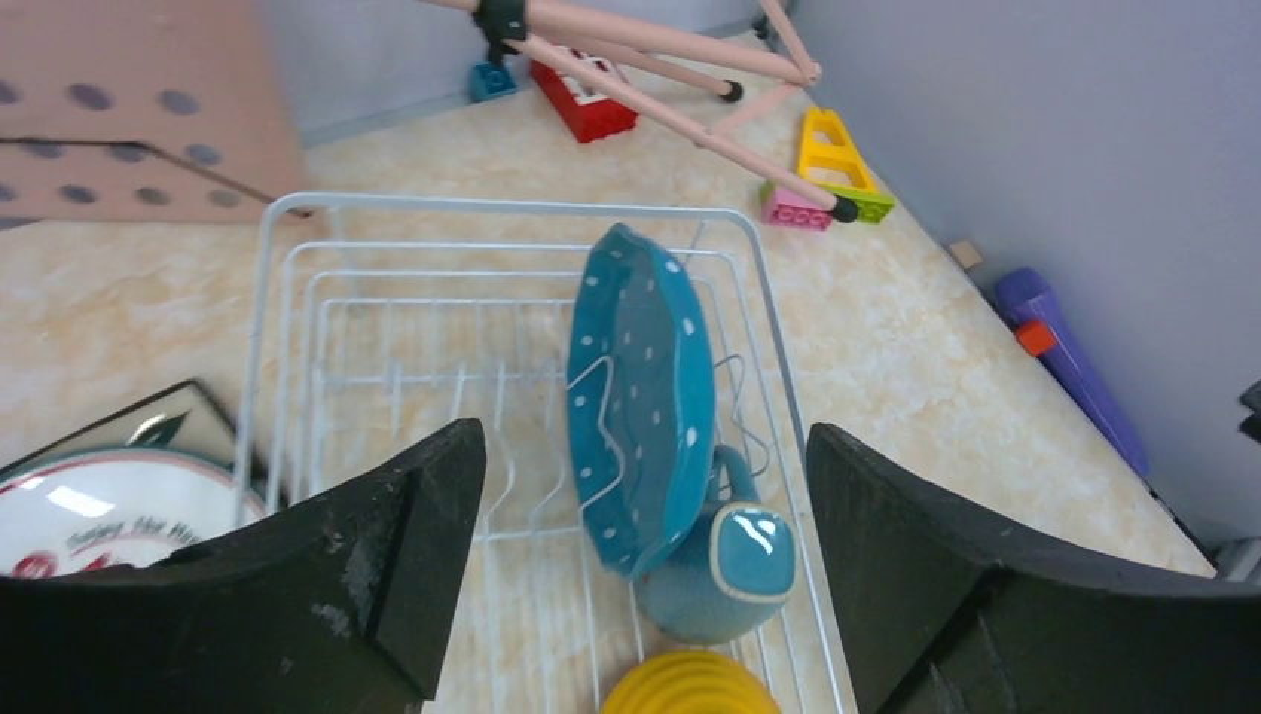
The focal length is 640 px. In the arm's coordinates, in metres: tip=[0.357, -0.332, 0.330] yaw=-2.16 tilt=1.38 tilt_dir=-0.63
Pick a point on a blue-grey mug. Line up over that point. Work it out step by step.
Blue-grey mug: at (711, 594)
Where the gripper would land: (525, 614)
Gap right in the image ~ 0.084 m
Gap up in the image ~ -0.002 m
Image right, in the arm's axes = (cos(yaw), sin(yaw)) = (cos(-2.16), sin(-2.16)) = (-0.556, -0.831)
Image up, in the arm's axes = (-sin(yaw), cos(yaw)) = (0.831, -0.556)
Move = gap right * image right + gap up * image up = 0.084 * (-0.556, -0.831) + (-0.002) * (0.831, -0.556) = (-0.048, -0.069) m
Goal = tip + move = (0.357, -0.332) + (-0.048, -0.069) = (0.309, -0.401) m
Distance to move = sqrt((-0.048)**2 + (-0.069)**2) = 0.084 m
Lined up already (within 0.02 m)? 0.084 >= 0.02, so no
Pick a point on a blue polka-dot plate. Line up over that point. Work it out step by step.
Blue polka-dot plate: at (641, 360)
Where the gripper would land: (525, 614)
Gap right in the image ~ 0.041 m
Gap up in the image ~ 0.118 m
Image right, in the arm's axes = (cos(yaw), sin(yaw)) = (cos(-2.16), sin(-2.16)) = (-0.556, -0.831)
Image up, in the arm's axes = (-sin(yaw), cos(yaw)) = (0.831, -0.556)
Move = gap right * image right + gap up * image up = 0.041 * (-0.556, -0.831) + 0.118 * (0.831, -0.556) = (0.075, -0.100) m
Goal = tip + move = (0.357, -0.332) + (0.075, -0.100) = (0.432, -0.432) m
Distance to move = sqrt(0.075**2 + (-0.100)**2) = 0.125 m
Lined up already (within 0.02 m)? 0.125 >= 0.02, so no
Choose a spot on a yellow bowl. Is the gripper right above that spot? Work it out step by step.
Yellow bowl: at (689, 683)
Where the gripper would land: (525, 614)
Gap right in the image ~ 0.092 m
Gap up in the image ~ -0.039 m
Image right, in the arm's axes = (cos(yaw), sin(yaw)) = (cos(-2.16), sin(-2.16)) = (-0.556, -0.831)
Image up, in the arm's axes = (-sin(yaw), cos(yaw)) = (0.831, -0.556)
Move = gap right * image right + gap up * image up = 0.092 * (-0.556, -0.831) + (-0.039) * (0.831, -0.556) = (-0.084, -0.055) m
Goal = tip + move = (0.357, -0.332) + (-0.084, -0.055) = (0.273, -0.387) m
Distance to move = sqrt((-0.084)**2 + (-0.055)**2) = 0.100 m
Lined up (within 0.02 m)? 0.100 >= 0.02, so no
